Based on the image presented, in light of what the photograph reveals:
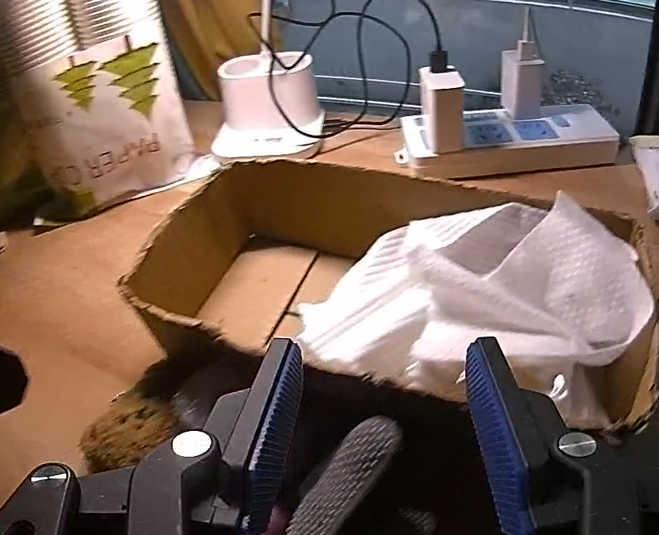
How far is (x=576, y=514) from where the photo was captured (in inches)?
2.44

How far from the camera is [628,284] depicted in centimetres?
20.1

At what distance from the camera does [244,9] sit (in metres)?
0.432

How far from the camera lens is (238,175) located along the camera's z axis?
32.3 cm

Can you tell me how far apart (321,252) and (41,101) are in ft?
0.838

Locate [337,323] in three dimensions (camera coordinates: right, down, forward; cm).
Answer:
(0.4, 2.8, 24.6)

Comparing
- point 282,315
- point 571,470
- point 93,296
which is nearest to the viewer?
point 571,470

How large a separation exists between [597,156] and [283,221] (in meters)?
0.270

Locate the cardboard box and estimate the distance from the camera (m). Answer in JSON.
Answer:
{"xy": [197, 207], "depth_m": 0.302}

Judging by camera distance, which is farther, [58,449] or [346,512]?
[58,449]

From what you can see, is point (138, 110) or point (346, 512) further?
point (138, 110)

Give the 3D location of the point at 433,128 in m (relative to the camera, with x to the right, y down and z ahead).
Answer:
(0.079, -0.106, 0.364)

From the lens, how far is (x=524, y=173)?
386 millimetres

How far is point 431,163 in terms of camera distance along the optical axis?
15.02 inches

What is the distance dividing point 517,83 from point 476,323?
0.250m

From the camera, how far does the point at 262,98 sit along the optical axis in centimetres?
43.9

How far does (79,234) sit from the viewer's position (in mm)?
398

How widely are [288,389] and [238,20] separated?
438mm
